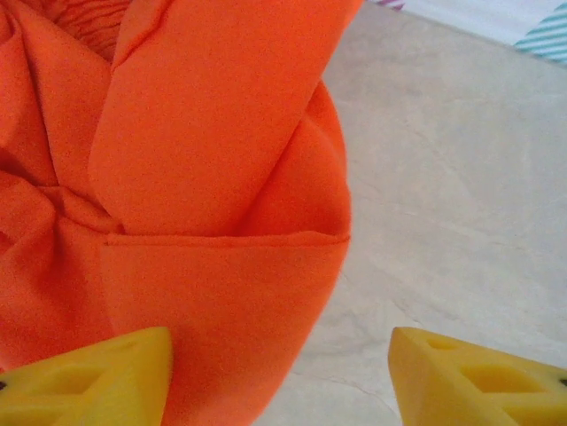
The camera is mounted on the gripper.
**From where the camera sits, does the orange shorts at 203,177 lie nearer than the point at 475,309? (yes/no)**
yes

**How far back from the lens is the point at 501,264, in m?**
0.247 m

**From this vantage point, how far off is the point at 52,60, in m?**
0.135 m

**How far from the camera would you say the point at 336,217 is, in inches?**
3.8 in

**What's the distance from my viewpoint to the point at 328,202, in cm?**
9.9 cm

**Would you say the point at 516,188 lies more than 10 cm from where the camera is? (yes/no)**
yes

